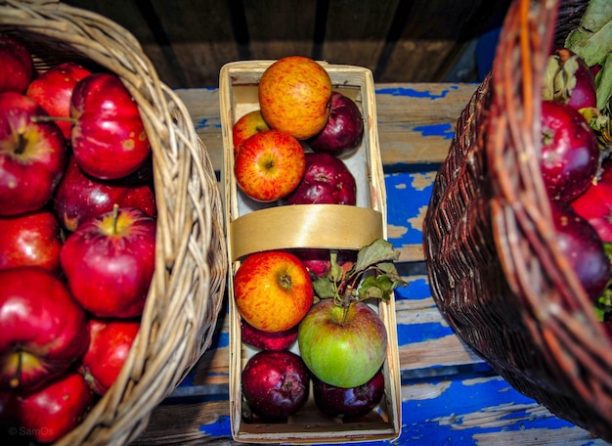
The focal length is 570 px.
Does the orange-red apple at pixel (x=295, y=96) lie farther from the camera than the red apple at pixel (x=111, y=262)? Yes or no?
Yes

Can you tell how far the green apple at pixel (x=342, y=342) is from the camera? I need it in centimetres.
That's 45.5 centimetres.

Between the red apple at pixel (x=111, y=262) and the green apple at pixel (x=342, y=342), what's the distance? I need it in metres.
They're about 0.189 metres apart.

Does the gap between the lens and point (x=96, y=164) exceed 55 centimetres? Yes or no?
No

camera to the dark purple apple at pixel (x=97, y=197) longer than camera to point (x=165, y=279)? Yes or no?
Yes

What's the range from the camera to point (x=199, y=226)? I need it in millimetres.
390 millimetres.

